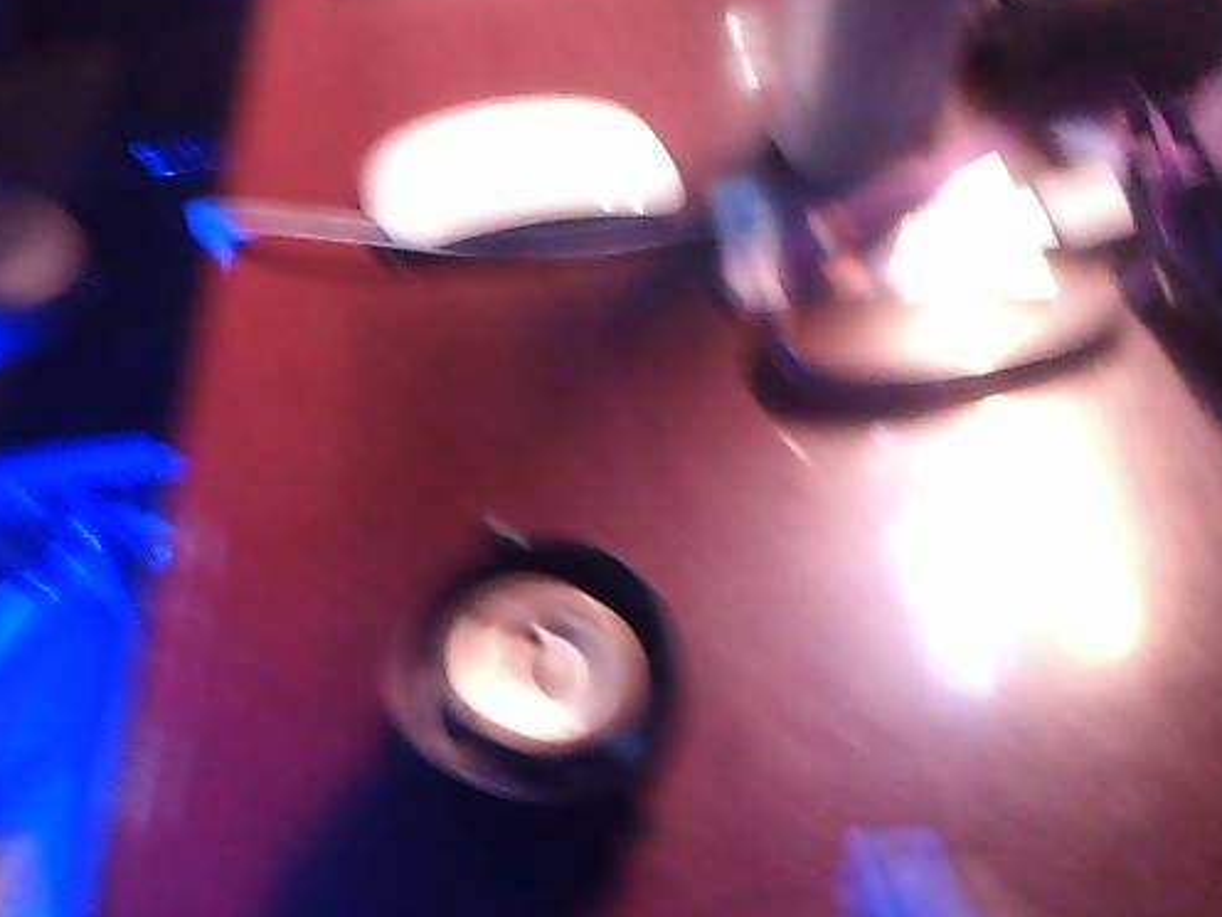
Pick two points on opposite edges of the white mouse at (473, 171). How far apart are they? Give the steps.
Actual size ≈ 12.1 cm
Edge pixels: (359, 188), (662, 144)
Size in the image = sqrt((662 - 359)^2 + (188 - 144)^2) = 306 px
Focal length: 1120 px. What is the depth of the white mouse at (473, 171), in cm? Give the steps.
Depth = focal length * actual size / size in the image = 1120 * 12.1 / 306 = 44.3 cm
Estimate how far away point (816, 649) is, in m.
0.29
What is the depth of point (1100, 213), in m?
0.38
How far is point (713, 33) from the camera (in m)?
0.51
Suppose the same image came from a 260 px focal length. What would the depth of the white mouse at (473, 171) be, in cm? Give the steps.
Depth = focal length * actual size / size in the image = 260 * 12.1 / 306 = 10.3 cm
